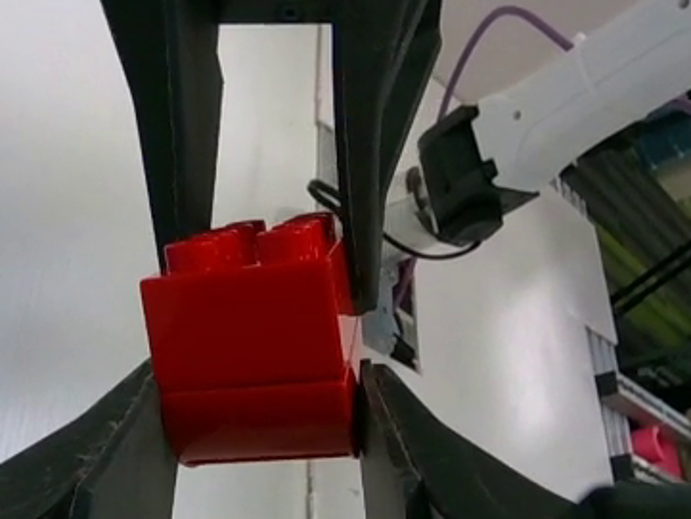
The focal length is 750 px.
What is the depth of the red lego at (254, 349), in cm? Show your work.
Actual size ≈ 4.3 cm
Endpoints: (241, 222), (266, 458)
Apparent size = √((266 − 241)² + (458 − 222)²) = 237 px
Distance = focal length × actual size ÷ apparent size = 750 × 4.3 ÷ 237 = 13.6 cm
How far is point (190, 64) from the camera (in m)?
0.149
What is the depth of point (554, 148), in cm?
49.0
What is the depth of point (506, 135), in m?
0.507
